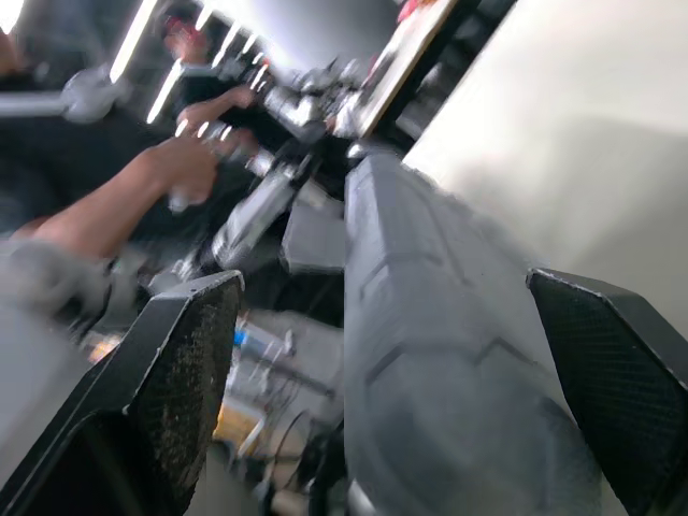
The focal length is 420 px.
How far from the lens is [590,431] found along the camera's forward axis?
75 mm

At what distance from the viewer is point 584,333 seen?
0.077 meters

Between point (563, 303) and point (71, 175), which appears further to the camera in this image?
point (71, 175)

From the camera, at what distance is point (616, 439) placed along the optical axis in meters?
0.069

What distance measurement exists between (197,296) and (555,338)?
0.072 m

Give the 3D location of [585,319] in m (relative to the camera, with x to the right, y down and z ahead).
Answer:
(0.045, 0.012, 0.077)

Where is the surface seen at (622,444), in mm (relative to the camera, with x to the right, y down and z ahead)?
(46, 31, 67)

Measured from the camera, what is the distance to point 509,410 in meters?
0.079

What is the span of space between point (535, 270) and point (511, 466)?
0.045 m

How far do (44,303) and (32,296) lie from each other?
0.010m

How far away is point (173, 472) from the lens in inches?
2.59

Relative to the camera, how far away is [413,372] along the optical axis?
0.079 m

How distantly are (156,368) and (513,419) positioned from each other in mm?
63

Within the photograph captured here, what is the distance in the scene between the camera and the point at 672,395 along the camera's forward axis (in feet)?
0.191

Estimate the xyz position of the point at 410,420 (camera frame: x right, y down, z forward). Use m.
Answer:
(0.012, 0.028, 0.073)

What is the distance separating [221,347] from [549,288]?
0.231 feet

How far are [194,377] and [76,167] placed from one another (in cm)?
85.2

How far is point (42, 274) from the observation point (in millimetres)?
348

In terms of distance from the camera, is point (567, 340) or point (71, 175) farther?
point (71, 175)

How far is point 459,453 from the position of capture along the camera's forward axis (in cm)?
6.7
